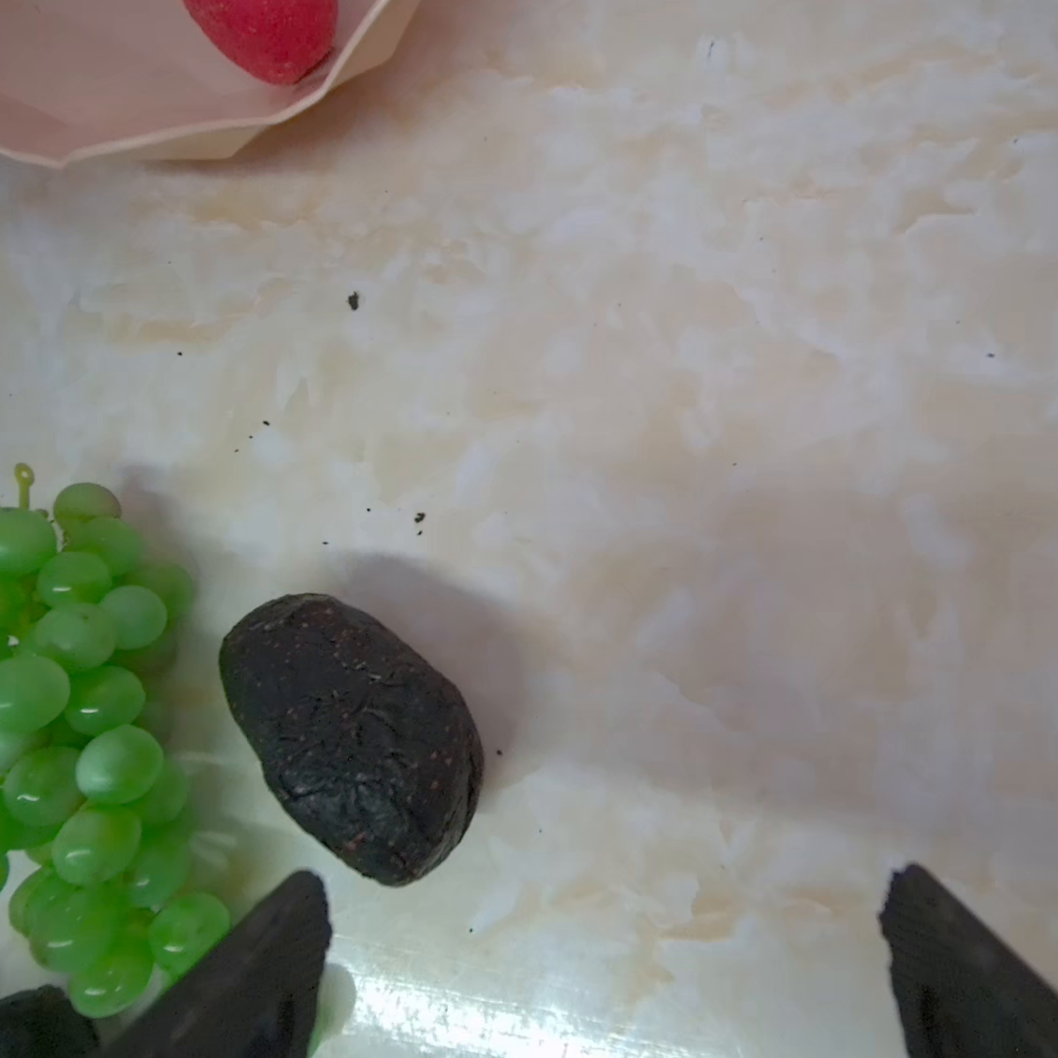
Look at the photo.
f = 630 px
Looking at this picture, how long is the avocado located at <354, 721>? about 82 millimeters
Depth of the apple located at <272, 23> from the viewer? about 220 millimeters
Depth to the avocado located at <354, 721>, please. about 161 millimeters
